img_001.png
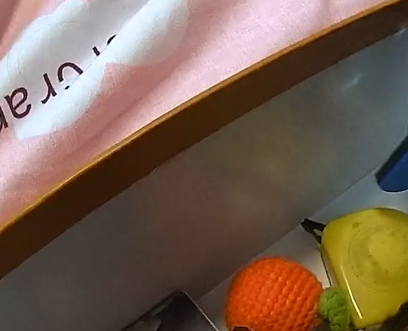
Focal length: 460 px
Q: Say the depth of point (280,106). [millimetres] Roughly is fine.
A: Depth: 143 mm.
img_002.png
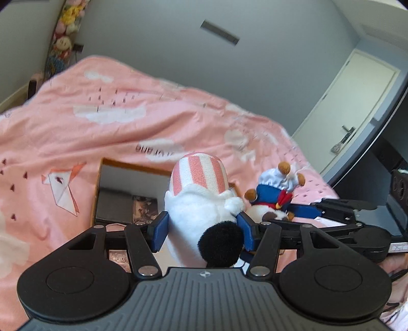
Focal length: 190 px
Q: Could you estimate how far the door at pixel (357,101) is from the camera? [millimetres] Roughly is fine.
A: Close to 1654 mm.
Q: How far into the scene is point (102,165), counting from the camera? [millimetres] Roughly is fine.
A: 302 mm.
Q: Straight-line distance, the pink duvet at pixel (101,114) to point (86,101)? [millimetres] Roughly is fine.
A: ~157 mm
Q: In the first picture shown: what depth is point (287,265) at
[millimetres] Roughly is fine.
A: 169 mm or so.
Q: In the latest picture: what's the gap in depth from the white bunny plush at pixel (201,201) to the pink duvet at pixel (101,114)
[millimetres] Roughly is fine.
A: Around 312 mm, I think.
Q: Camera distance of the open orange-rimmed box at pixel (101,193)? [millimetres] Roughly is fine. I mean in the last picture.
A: Close to 330 mm.
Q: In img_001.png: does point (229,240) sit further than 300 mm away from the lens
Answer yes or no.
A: no
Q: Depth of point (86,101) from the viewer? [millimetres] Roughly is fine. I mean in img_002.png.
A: Maybe 522 mm.
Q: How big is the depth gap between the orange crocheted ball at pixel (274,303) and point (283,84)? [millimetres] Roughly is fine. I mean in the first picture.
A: The orange crocheted ball at pixel (274,303) sits 22 mm further back.
